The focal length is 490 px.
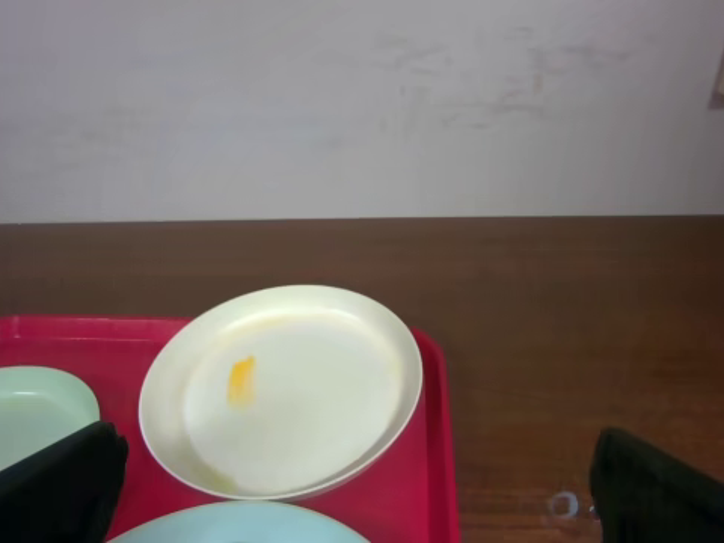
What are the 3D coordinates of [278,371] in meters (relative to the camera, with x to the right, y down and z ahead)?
(-0.061, 0.073, 0.355)

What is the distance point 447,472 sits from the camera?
0.872 feet

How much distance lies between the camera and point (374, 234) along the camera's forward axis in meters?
0.585

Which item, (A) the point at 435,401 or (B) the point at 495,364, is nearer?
(A) the point at 435,401

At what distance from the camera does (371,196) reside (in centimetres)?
62.1

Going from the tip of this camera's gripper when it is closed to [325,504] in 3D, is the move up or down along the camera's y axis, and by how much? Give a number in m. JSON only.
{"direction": "down", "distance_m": 0.095}

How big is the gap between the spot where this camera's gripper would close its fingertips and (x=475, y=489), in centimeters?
21.7

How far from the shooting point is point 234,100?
576mm

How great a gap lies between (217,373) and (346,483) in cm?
13.0

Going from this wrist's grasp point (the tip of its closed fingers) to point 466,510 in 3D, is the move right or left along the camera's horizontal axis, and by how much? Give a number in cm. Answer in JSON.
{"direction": "right", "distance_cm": 5.9}

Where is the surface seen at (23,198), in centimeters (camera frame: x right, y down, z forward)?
(-46.5, -10.0, 65.9)

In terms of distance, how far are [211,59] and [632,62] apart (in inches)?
18.28

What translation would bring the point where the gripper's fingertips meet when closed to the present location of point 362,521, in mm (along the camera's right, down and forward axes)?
(2, 99, 165)

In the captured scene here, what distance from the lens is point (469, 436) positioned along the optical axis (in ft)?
1.033

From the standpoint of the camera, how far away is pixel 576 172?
58.6 cm

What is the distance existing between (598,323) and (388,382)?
19.9 cm

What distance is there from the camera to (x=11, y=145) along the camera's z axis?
2.048 ft

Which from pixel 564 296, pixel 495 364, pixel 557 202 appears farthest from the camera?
pixel 557 202

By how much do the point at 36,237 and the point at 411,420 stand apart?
0.567 m

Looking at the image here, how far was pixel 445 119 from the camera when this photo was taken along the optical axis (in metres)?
0.568

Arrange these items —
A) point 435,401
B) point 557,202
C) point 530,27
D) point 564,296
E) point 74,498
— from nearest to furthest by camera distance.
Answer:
point 74,498 → point 435,401 → point 564,296 → point 530,27 → point 557,202

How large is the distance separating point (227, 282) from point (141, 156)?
244 millimetres

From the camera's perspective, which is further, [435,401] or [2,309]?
[2,309]

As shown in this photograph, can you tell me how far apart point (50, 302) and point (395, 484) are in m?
0.399

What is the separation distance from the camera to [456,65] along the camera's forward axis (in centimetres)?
54.0

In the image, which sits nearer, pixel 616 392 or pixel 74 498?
pixel 74 498

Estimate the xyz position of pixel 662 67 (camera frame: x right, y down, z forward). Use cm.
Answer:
(32.3, -21.9, 52.5)
